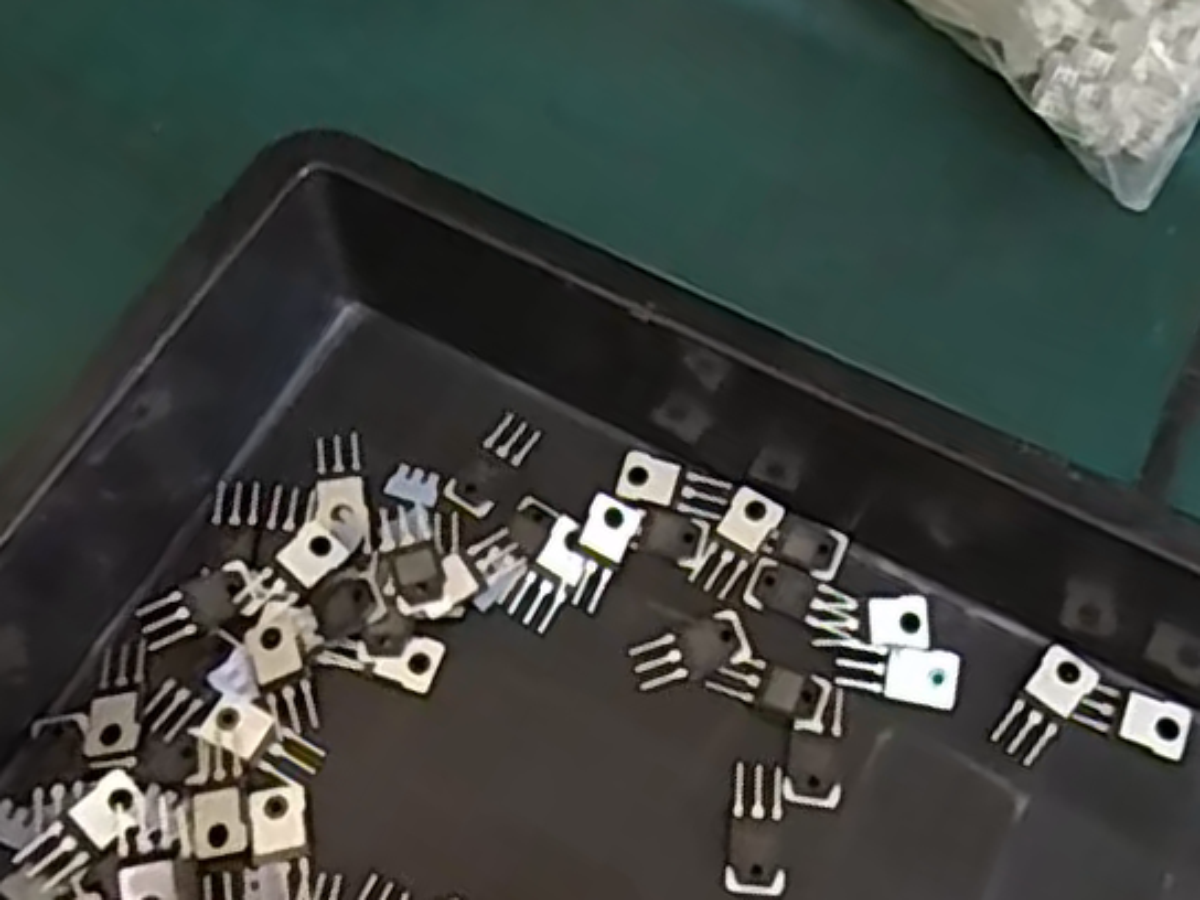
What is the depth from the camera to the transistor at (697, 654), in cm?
37.6
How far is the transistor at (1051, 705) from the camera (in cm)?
36.7
